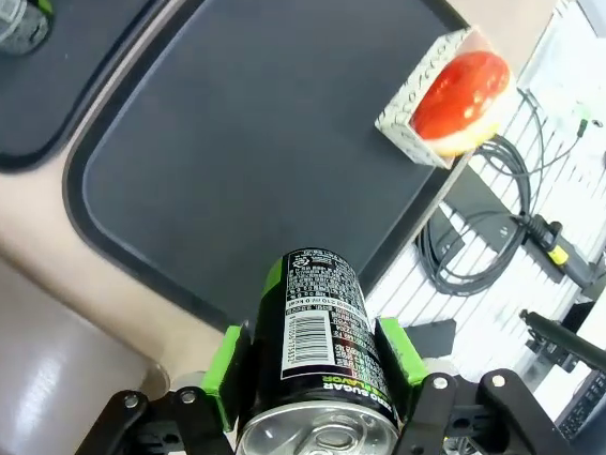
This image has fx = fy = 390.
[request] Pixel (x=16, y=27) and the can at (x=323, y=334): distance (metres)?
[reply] Somewhere around 0.265 metres.
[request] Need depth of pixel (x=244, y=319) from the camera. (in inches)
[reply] Roughly 12.8 inches from the viewpoint.
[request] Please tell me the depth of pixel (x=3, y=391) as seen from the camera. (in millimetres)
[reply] Roughly 282 millimetres.
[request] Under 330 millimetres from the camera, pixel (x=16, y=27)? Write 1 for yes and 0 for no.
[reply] 1
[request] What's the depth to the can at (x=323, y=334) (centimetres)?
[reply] Somewhere near 12.2 centimetres.
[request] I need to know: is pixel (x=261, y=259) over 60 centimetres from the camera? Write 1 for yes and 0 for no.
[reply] 0
